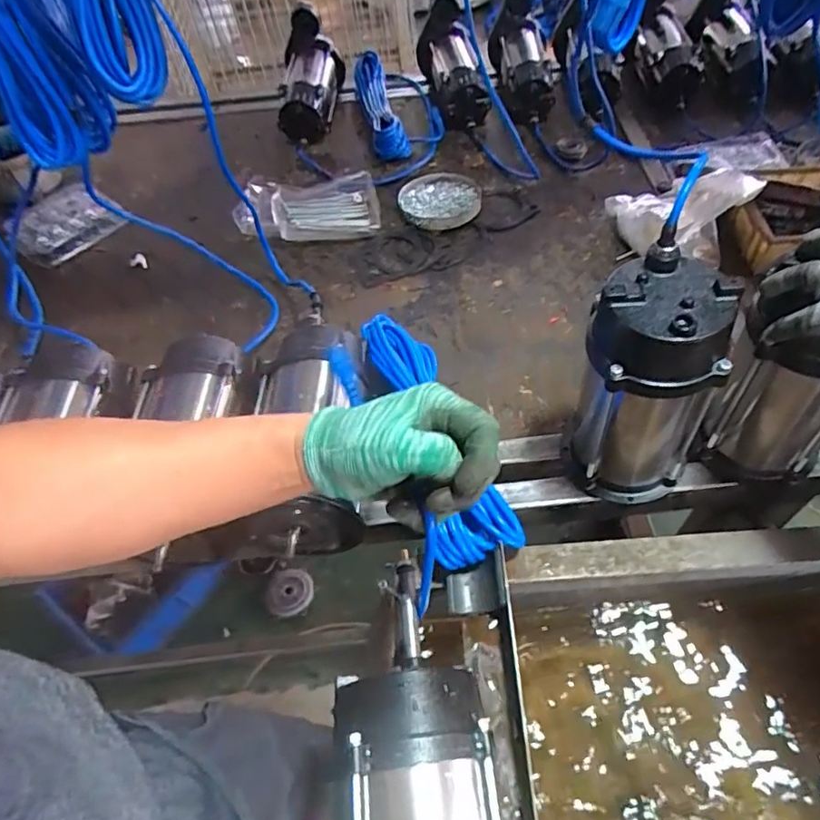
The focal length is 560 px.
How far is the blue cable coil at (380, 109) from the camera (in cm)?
113.9
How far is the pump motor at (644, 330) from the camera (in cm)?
57.7
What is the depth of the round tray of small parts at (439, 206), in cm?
98.2
